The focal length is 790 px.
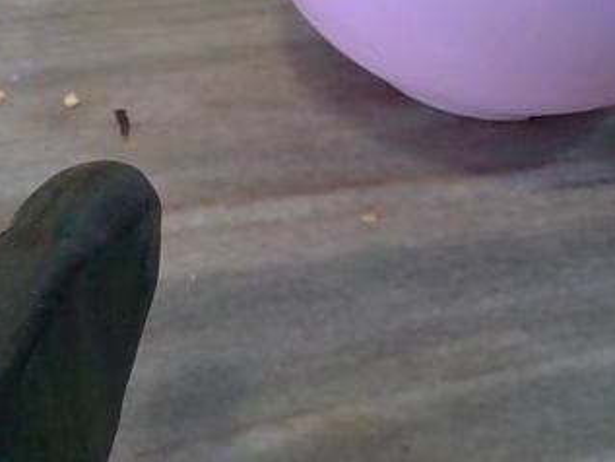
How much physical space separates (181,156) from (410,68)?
0.187ft

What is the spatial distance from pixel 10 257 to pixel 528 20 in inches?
4.41

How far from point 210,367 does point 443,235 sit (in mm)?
57

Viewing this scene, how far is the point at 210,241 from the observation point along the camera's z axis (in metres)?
0.166

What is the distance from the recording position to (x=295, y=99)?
0.672 feet

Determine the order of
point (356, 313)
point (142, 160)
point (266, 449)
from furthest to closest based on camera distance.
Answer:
1. point (142, 160)
2. point (356, 313)
3. point (266, 449)

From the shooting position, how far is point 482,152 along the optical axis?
0.191 meters

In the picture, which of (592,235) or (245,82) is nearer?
(592,235)

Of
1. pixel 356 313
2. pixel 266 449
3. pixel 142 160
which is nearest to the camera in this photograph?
pixel 266 449

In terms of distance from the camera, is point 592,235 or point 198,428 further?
point 592,235

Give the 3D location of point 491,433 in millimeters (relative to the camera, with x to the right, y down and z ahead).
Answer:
(31, 34, 135)

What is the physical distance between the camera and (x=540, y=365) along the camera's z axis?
14.5cm

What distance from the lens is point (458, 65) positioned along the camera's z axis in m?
0.168

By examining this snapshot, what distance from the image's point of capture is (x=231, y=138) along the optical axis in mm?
192

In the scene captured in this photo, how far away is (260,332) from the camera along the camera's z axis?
0.491 ft

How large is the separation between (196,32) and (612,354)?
0.146 m

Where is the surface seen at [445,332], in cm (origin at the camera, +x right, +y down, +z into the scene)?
(2.6, 1.9, 15.0)

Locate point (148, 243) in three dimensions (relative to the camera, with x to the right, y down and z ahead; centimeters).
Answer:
(-1.9, 0.1, 9.9)

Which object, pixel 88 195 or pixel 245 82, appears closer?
pixel 88 195

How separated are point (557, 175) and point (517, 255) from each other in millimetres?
31

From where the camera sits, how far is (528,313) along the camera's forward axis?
0.154 m

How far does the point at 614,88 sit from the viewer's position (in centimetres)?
16.8
